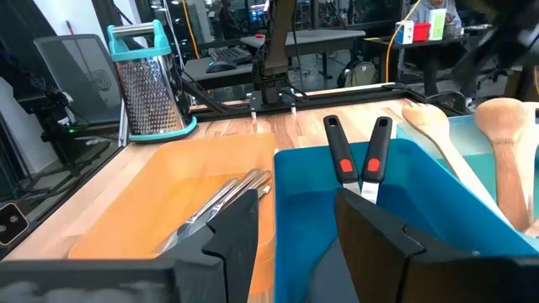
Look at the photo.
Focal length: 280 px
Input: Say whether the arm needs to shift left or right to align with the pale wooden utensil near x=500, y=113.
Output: right
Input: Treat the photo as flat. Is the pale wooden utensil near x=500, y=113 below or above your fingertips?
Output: above
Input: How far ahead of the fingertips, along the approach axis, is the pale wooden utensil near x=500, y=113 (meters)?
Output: 0.267 m
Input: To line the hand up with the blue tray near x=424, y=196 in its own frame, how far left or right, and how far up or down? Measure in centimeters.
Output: 17.2 cm right, 11.1 cm down
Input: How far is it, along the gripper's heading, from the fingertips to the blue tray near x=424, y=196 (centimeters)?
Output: 19.8 cm
